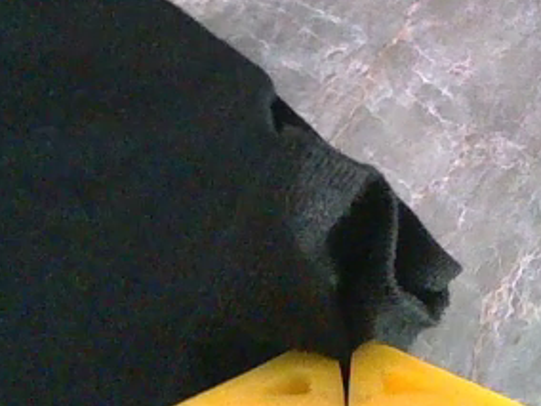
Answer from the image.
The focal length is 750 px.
From where the picture was taken, the spot at (526, 84) is about 24 cm away.
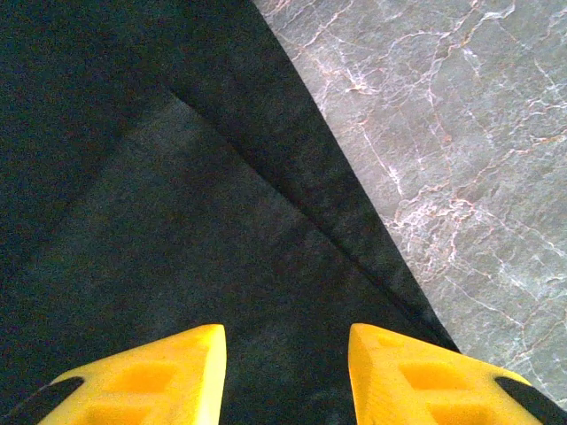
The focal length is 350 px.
From where the picture was taken, the spot at (37, 270) is about 14 cm away.
